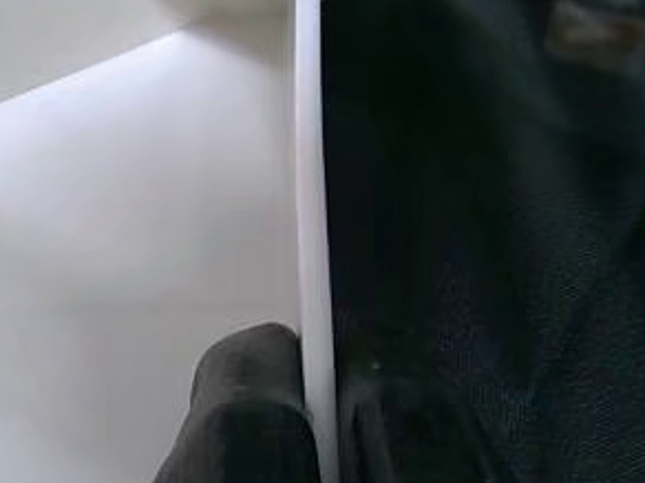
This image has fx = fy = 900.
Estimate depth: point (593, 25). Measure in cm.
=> Point (593, 25) sits about 8.2 centimeters away.
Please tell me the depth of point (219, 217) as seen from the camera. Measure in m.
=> I'd say 0.149 meters.
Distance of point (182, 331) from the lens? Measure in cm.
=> Estimated at 13.9 centimeters.
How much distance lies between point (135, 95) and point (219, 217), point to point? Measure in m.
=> Roughly 0.031 meters.
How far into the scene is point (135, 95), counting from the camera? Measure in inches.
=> It's roughly 6.4 inches from the lens.
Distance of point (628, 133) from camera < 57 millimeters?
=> No
